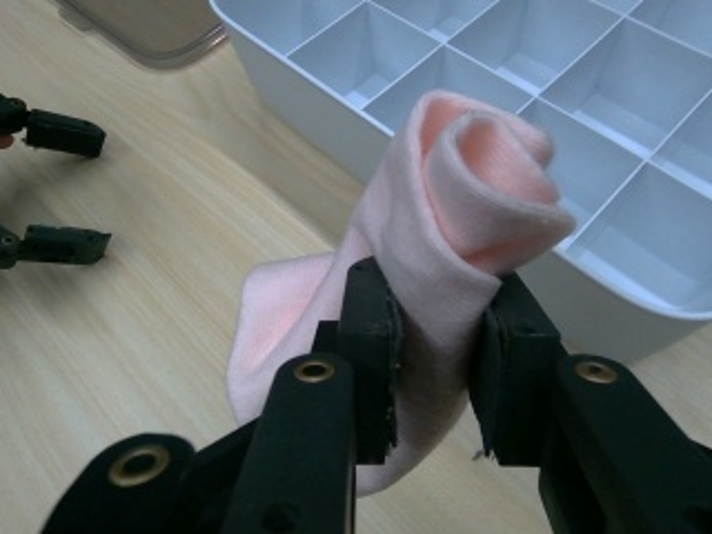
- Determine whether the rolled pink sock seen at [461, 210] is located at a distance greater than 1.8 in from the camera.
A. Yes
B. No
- A.
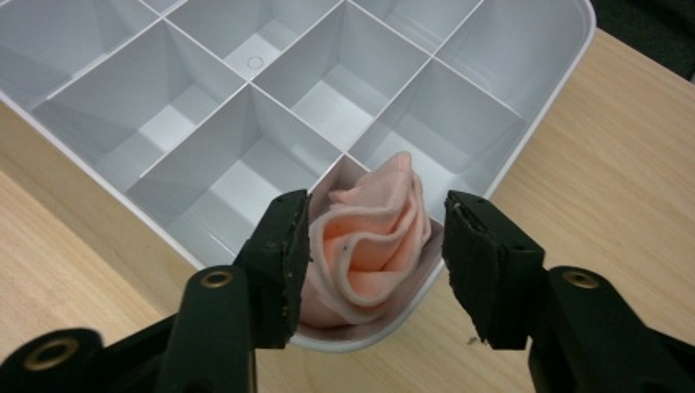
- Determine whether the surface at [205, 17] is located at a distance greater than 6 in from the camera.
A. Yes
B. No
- A.
